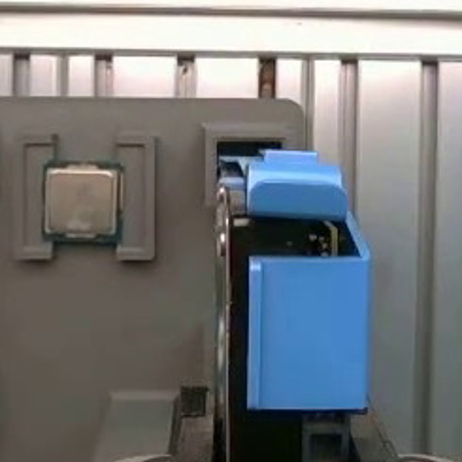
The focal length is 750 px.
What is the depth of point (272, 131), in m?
0.349
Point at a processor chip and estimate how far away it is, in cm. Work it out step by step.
Position in the image: (80, 191)
Edges: (43, 201), (120, 204)
Size in pixels = sqrt((120 - 43)**2 + (204 - 201)**2) = 77 px
Real size ~ 3.6 cm
Distance = focal length * real size / size in pixels = 750 * 3.6 / 77 = 35.1 cm
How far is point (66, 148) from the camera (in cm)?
34.9
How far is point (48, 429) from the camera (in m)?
0.358
